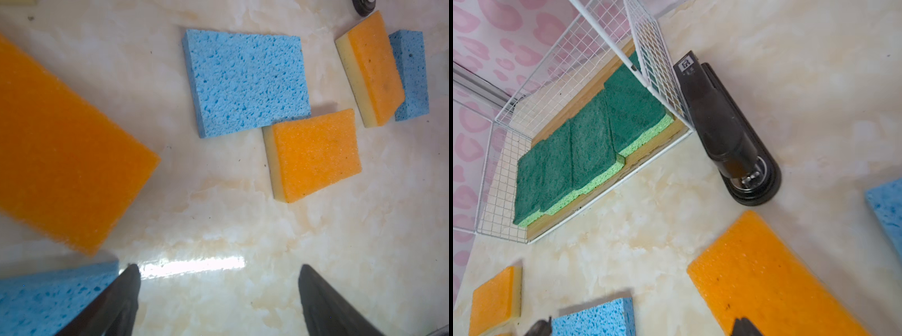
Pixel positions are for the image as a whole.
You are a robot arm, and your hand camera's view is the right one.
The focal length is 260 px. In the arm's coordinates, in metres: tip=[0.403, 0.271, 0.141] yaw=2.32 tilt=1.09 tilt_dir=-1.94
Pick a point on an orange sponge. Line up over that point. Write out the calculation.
Orange sponge: pixel (795, 314)
Where the gripper would land: (758, 326)
Gap right in the picture ≈ 0.029 m
Gap up in the picture ≈ 0.007 m
Picture right, in the arm's axes = (cos(yaw), sin(yaw)) = (cos(2.32), sin(2.32)) = (-0.681, 0.732)
Picture up, in the arm's axes = (-sin(yaw), cos(yaw)) = (-0.732, -0.681)
Move = gap right × picture right + gap up × picture up = 0.029 × (-0.681, 0.732) + 0.007 × (-0.732, -0.681) = (-0.025, 0.016) m
Goal = tip + move = (0.403, 0.271) + (-0.025, 0.016) = (0.378, 0.287) m
Length of the move = √((-0.025)² + 0.016²) = 0.030 m
Lined up to begin with (within 0.02 m)? 0.030 ≥ 0.02, so no
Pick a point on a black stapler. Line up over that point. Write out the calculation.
Black stapler: pixel (725, 131)
Where the gripper would land: (758, 326)
Gap right in the picture ≈ 0.021 m (measured parallel to the ground, though from here the point appears left of the landing spot)
Gap up in the picture ≈ 0.111 m
Picture right, in the arm's axes = (cos(yaw), sin(yaw)) = (cos(2.32), sin(2.32)) = (-0.681, 0.732)
Picture up, in the arm's axes = (-sin(yaw), cos(yaw)) = (-0.732, -0.681)
Move = gap right × picture right + gap up × picture up = 0.021 × (-0.681, 0.732) + 0.111 × (-0.732, -0.681) = (-0.096, -0.060) m
Goal = tip + move = (0.403, 0.271) + (-0.096, -0.060) = (0.307, 0.211) m
Length of the move = √((-0.096)² + (-0.060)²) = 0.113 m
Lined up to begin with (within 0.02 m)? 0.113 ≥ 0.02, so no
